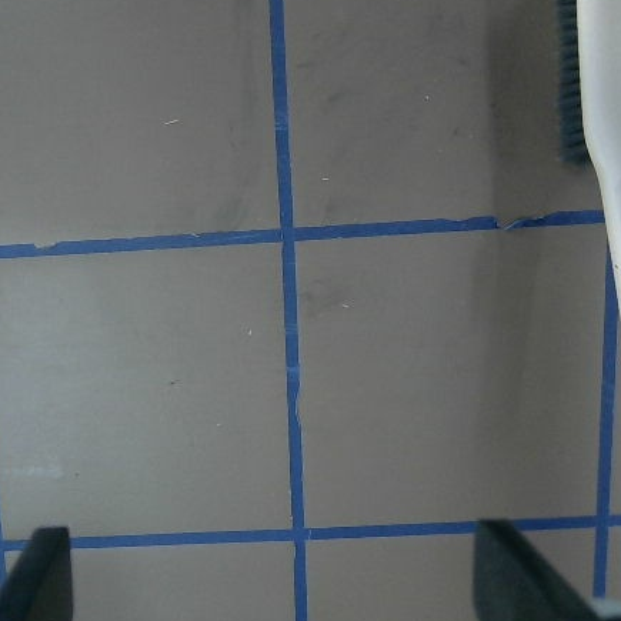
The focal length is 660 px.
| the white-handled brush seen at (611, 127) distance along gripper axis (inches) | 11 |
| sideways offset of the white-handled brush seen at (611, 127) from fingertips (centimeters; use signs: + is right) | +24 |
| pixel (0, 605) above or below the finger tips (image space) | below |
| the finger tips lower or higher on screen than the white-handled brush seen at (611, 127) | lower |
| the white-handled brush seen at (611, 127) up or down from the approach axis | up |
